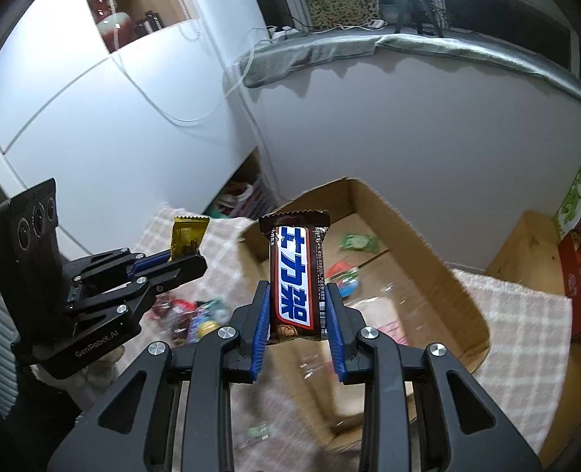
Input: 100 millimetres: is the yellow snack packet at (188, 233) farther than that from the camera? Yes or no?
Output: Yes.
Input: Distance of the brown chocolate bar at (296, 277) from the lens? Measure in millimetres.
Output: Approximately 111 millimetres.
Input: how far away is the point at (308, 47) from the camera in this shot
Measure in millimetres.
Output: Approximately 424 millimetres.
Input: I'd like the distance from the camera to the green packet at (358, 242). Measure in millimetres.
Output: Approximately 279 millimetres.
